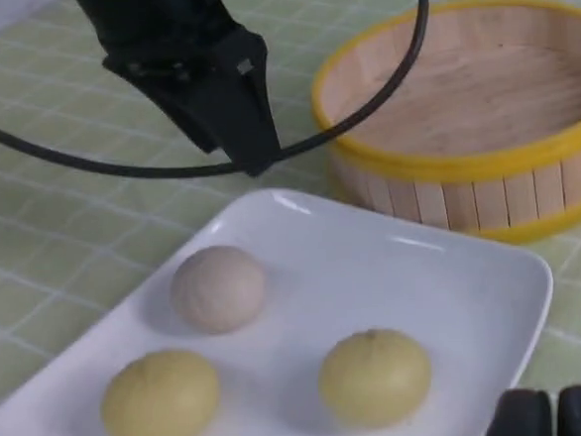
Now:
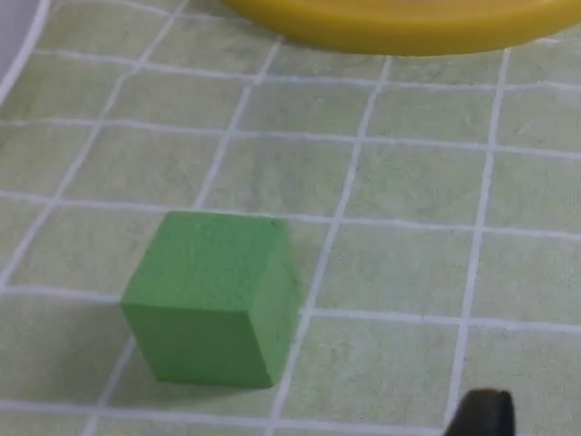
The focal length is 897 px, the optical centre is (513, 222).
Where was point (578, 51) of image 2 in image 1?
out of view
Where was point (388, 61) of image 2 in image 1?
out of view
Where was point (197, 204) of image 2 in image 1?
out of view
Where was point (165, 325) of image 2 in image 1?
out of view
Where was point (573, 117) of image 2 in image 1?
out of view
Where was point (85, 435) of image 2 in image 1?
out of view
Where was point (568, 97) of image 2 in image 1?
out of view
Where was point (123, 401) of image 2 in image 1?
out of view
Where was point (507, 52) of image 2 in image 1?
out of view
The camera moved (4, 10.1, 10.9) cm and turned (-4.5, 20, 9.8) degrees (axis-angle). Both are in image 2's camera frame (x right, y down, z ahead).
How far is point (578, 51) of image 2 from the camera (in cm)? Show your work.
Same point in image 1: out of view, so can't triangulate
Depth: about 38.0 cm
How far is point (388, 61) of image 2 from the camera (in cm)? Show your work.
Same point in image 1: out of view, so can't triangulate
Depth: about 37.4 cm
